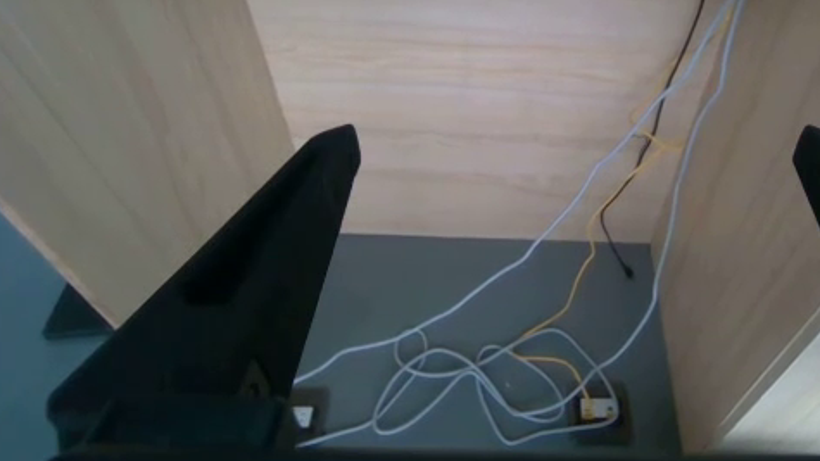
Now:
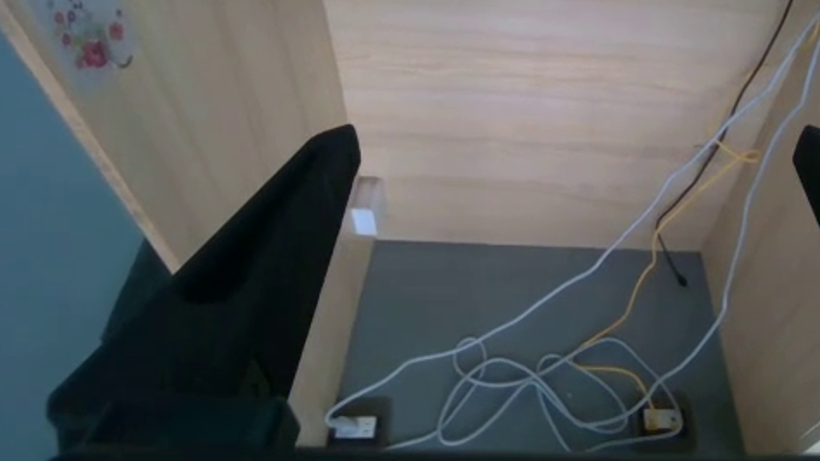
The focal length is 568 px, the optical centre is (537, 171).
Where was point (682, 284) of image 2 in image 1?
[629, 275]
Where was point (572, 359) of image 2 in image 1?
[512, 350]
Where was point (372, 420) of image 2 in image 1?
[308, 410]
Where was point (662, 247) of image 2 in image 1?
[606, 239]
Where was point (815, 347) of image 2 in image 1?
[734, 333]
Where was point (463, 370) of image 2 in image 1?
[402, 360]
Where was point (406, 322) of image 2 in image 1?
[348, 312]
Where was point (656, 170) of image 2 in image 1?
[594, 160]
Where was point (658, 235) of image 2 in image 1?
[602, 226]
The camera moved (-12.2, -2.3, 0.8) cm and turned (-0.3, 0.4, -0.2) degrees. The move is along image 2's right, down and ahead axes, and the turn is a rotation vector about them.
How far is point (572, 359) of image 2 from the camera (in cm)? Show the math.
Same point in image 1: (512, 350)
Lens distortion: small
With the camera's turn undone = (512, 350) rotated by (0.3, -0.4, 0.2) degrees = (507, 347)
Shift in x = 507 - 572 = -65 px
Pixels from centre = 507 - 537 = -30 px
Depth = (focal length * move right - pixels from centre * move ahead) / shift = (568 * (-12.2) - (-30) * 0.8) / (-65) = (-6929.6 - (-24)) / (-65) = -6905.6 / (-65) = 106.2 cm
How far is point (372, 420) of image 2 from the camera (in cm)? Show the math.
Same point in image 1: (308, 410)
Lens distortion: small
With the camera's turn undone = (308, 410) rotated by (0.3, -0.4, 0.2) degrees = (303, 406)
Shift in x = 303 - 372 = -69 px
Pixels from centre = 303 - 537 = -234 px
Depth = (focal length * move right - pixels from centre * move ahead) / shift = (568 * (-12.2) - (-234) * 0.8) / (-69) = (-6929.6 - (-187.2)) / (-69) = -6742.4 / (-69) = 97.7 cm
